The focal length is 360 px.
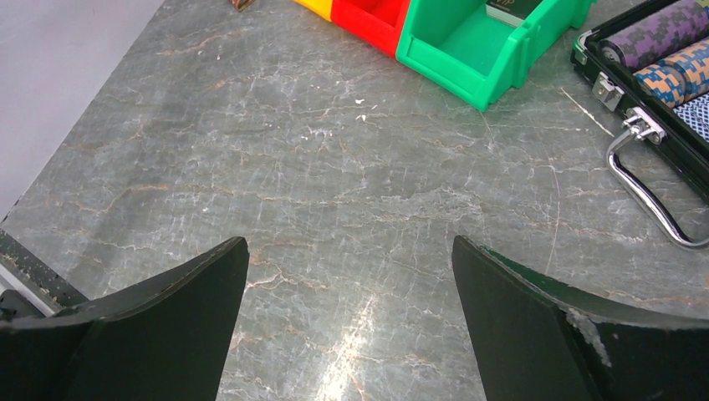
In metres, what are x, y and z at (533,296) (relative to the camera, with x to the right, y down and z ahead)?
(0.042, 0.022, 0.083)

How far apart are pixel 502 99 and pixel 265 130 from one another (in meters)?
0.279

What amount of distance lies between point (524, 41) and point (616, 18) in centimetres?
9.5

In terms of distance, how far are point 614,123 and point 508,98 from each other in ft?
0.309

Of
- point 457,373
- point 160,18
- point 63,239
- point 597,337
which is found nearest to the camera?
point 597,337

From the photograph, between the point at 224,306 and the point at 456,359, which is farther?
the point at 456,359

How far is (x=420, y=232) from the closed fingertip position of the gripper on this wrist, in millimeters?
201

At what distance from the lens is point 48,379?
0.055 meters

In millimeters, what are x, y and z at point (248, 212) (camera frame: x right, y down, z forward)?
(-120, 12, 415)

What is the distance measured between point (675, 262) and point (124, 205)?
59.7 centimetres

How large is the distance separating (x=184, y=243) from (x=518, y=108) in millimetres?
399

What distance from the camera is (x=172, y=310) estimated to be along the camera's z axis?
0.087 meters

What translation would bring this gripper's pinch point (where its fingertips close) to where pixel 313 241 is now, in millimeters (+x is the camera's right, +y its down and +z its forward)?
(-39, 24, 223)

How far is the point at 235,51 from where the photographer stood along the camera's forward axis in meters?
0.543

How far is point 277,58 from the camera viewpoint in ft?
1.656

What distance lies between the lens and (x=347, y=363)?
315 millimetres

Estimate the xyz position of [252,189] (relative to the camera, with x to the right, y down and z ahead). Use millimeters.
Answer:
(-118, -15, 426)

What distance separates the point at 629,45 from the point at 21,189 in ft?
2.765

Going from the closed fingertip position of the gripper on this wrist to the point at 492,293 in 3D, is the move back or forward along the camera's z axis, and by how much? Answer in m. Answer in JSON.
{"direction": "back", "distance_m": 0.042}

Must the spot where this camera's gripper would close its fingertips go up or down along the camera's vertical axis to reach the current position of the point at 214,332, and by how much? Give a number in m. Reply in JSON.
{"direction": "down", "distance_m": 0.024}

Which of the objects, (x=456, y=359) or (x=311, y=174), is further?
(x=311, y=174)

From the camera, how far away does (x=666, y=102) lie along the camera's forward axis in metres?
0.276

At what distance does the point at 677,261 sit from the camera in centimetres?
26.5

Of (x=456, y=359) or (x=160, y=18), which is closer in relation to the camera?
(x=456, y=359)

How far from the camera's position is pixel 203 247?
417mm

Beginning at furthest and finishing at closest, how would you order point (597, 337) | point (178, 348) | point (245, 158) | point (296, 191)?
1. point (245, 158)
2. point (296, 191)
3. point (178, 348)
4. point (597, 337)

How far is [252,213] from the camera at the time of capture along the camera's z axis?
414mm
